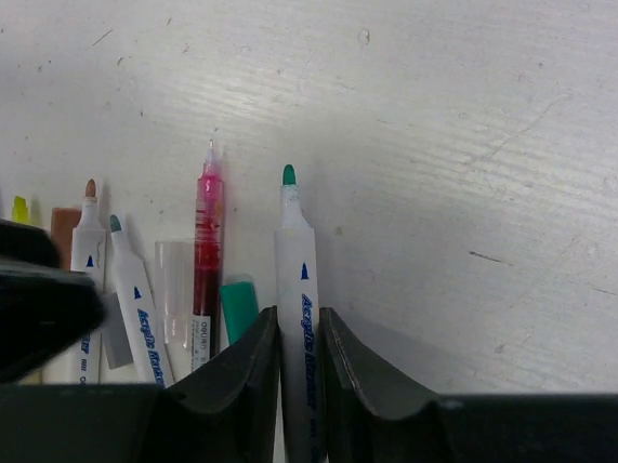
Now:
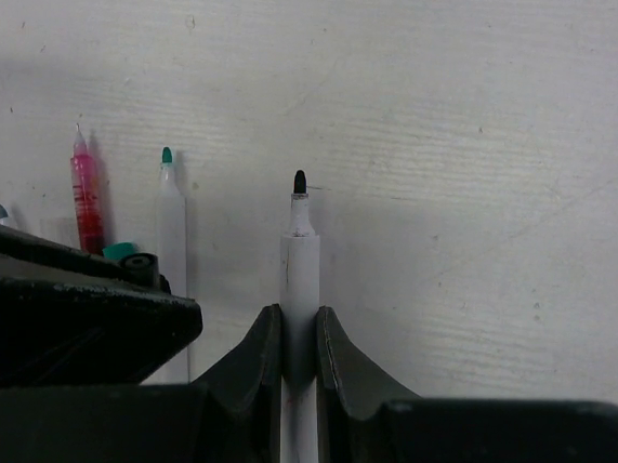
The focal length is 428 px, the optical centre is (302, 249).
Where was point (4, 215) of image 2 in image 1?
[118, 228]
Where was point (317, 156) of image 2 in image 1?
[502, 220]
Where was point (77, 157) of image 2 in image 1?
[205, 178]
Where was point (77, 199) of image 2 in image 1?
[198, 225]
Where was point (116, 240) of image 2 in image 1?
[236, 278]
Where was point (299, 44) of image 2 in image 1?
[501, 79]
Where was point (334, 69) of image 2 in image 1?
[545, 116]
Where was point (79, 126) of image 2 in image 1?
[213, 142]
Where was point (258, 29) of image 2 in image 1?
[450, 54]
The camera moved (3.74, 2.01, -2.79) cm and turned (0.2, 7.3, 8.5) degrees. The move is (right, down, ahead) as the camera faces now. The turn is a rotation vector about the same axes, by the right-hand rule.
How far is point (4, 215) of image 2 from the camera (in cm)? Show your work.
Match in image 1: (118, 228)
Lens distortion: small
Without the rotation = (118, 228) rotated by (-0.2, -7.3, -8.5) degrees = (48, 262)
Disparity in y = 262 - 215 = 47 px
Pixels from centre = 262 - 249 = 13 px
Depth = (focal length · move down - pixels from centre · move ahead) / disparity = (428 · 2.01 - 13 · (-2.79)) / 47 = (860.28 - (-36.27)) / 47 = 896.55 / 47 = 19.1 cm
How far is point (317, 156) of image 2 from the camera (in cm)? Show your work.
Match in image 1: (502, 220)
Lens distortion: small
Without the rotation = (502, 220) rotated by (-0.2, -7.3, -8.5) degrees = (433, 199)
Disparity in x = 433 - 317 = 116 px
Pixels from centre = 433 - 302 = 131 px
Depth = (focal length · move right - pixels from centre · move ahead) / disparity = (428 · 3.74 - 131 · (-2.79)) / 116 = (1600.72 - (-365.49)) / 116 = 1966.21 / 116 = 17.0 cm
